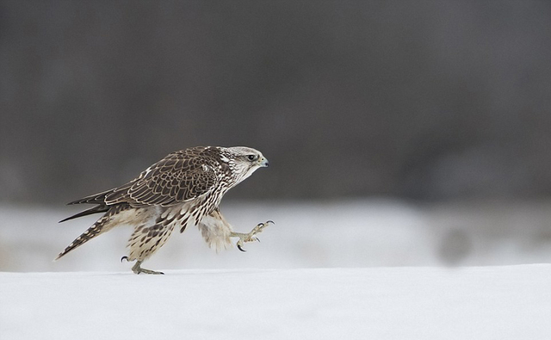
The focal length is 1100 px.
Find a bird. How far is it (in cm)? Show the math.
Position in the image: (175, 201)
Opposite edges: (54, 260), (268, 165)
Apparent span = sqrt((268 - 54)**2 + (260 - 165)**2) = 234 px
Physical span ~ 52.0 cm
Distance from the camera = focal length * physical span / apparent span = 1100 * 52.0 / 234 = 244.4 cm
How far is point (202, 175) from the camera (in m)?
2.467
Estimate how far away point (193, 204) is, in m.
2.456
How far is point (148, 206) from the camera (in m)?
2.420
